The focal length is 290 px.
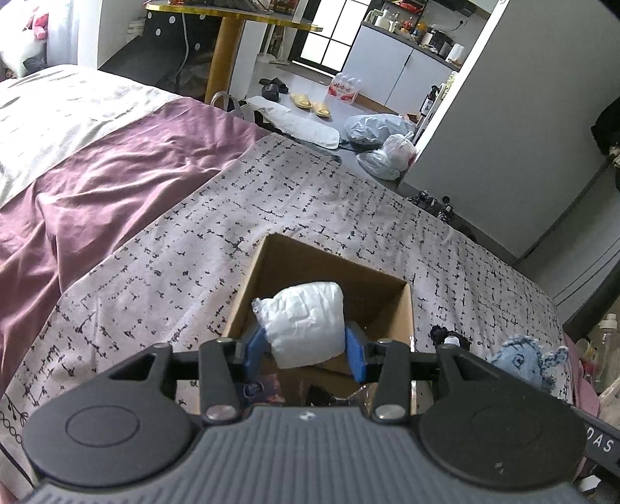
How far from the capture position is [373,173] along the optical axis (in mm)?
1455

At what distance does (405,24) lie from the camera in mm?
1816

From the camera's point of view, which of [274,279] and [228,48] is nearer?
[274,279]

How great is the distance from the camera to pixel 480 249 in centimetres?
54.5

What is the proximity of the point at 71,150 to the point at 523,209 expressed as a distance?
1833mm

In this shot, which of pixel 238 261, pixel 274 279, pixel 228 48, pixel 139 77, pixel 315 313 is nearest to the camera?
pixel 315 313

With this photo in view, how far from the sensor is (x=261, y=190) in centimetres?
45.8

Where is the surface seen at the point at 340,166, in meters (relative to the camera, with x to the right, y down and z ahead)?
(0.067, -0.183, 0.550)

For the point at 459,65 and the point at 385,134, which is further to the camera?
the point at 459,65

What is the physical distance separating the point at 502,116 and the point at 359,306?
1.31 meters

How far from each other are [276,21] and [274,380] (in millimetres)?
712

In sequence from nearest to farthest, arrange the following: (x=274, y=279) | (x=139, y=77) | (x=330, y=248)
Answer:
(x=274, y=279)
(x=330, y=248)
(x=139, y=77)

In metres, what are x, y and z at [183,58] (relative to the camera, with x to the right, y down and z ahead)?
(-0.481, -0.789, 0.857)

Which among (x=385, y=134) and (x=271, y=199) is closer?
(x=271, y=199)

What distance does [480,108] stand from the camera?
3.347 ft

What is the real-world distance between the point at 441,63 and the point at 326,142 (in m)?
1.37

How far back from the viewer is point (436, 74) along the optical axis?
1817 millimetres

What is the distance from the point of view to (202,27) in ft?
2.94

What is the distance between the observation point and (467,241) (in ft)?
1.79

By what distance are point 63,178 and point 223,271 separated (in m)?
0.33

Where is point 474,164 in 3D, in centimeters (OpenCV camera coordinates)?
(84.3, -47.3, 121.5)

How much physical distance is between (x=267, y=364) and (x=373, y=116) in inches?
62.46

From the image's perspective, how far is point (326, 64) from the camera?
2517 millimetres
